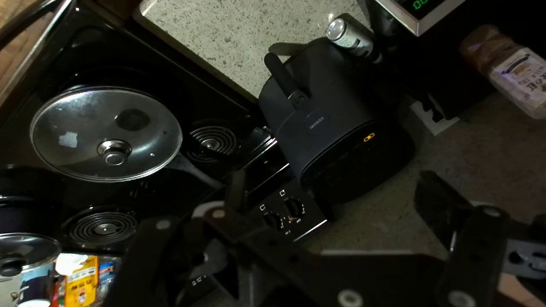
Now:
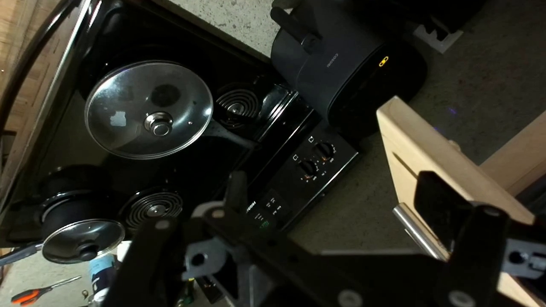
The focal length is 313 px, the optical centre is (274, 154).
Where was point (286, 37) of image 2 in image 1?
[275, 85]
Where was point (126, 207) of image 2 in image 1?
[72, 221]
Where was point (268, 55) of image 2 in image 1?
[257, 96]
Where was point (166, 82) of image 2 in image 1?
[136, 107]
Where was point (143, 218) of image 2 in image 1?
[90, 234]
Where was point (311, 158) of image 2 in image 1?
[278, 213]
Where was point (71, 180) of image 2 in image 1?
[16, 183]
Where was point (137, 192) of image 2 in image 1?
[90, 207]
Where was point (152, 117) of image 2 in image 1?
[109, 143]
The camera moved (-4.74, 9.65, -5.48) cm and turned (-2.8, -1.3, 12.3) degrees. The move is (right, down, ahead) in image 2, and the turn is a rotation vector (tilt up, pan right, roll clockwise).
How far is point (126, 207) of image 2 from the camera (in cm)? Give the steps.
Same point in image 1: (72, 221)
Lens distortion: small
With the camera's turn undone = (72, 221) rotated by (2.8, 1.3, -12.3) degrees = (101, 244)
Shift in y = 244 - 207 = 37 px
Pixels from centre = 244 - 154 = 90 px
Depth = (focal length * move down - pixels from centre * move ahead) / shift = (313 * 9.65 - 90 * (-5.48)) / 37 = (3020.45 - (-493.2)) / 37 = 3513.65 / 37 = 95.0 cm
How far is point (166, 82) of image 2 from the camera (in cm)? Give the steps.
Same point in image 1: (136, 107)
Lens distortion: small
With the camera's turn undone = (136, 107) rotated by (2.8, 1.3, -12.3) degrees = (135, 122)
Shift in y = 122 - 82 = 40 px
Pixels from centre = 122 - 154 = -32 px
Depth = (focal length * move down - pixels from centre * move ahead) / shift = (313 * 9.65 - (-32) * (-5.48)) / 40 = (3020.45 - 175.36) / 40 = 2845.09 / 40 = 71.1 cm
